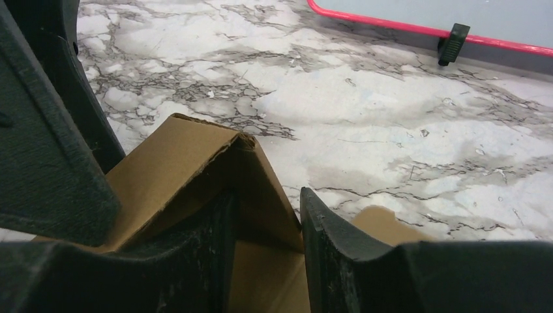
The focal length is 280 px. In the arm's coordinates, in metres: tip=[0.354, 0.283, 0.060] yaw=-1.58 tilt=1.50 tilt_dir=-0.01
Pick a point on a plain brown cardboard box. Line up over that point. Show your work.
Plain brown cardboard box: at (196, 159)
Where the gripper would land: (268, 194)
Offset right in the picture ≈ -0.021 m
Offset up in the picture ≈ -0.013 m (measured in the arm's xy plane; from this camera angle, the point appears above the landing spot)
Picture right, in the arm's axes = (cos(yaw), sin(yaw)) = (cos(-1.58), sin(-1.58)) = (-0.009, -1.000)
Picture up, in the arm's axes = (-sin(yaw), cos(yaw)) = (1.000, -0.009)
Move = offset right × picture right + offset up × picture up = -0.021 × (-0.009, -1.000) + (-0.013) × (1.000, -0.009) = (-0.013, 0.021) m
Target = tip + move = (0.354, 0.283) + (-0.013, 0.021) = (0.341, 0.304) m
Distance to move = √((-0.013)² + 0.021²) = 0.025 m
Lined up to begin with (within 0.02 m)? 0.025 ≥ 0.02, so no
